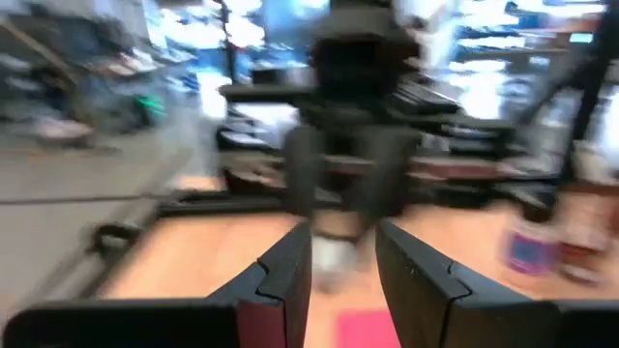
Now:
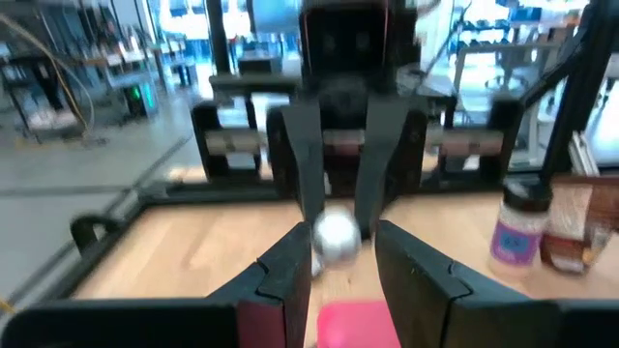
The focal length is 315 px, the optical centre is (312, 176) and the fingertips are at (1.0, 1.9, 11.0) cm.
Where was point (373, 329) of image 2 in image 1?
[378, 337]
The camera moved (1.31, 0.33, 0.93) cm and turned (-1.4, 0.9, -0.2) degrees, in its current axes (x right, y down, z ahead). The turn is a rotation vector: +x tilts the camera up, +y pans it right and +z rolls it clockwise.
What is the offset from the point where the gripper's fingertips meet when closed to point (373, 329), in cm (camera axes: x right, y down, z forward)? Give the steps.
Match in image 1: (378, 337)
Lens distortion: small
With the camera's turn undone = (378, 337) rotated by (1.4, -0.9, 0.2) degrees = (372, 327)
Shift in y = 327 - 329 = -2 px, too small to triangulate
Depth by eye ~ 27.7 cm
Right of the camera = (x - centre x) * depth / focal length = (373 - 312) * 27.7 / 315 = 5.4 cm
Down from the camera = (y - centre y) * depth / focal length = (329 - 176) * 27.7 / 315 = 13.5 cm
Offset = (right, down, depth) - fingertips = (5.4, 13.5, 27.7) - (1.0, 1.9, 11.0) = (4.4, 11.6, 16.7) cm
Between the fingers? no
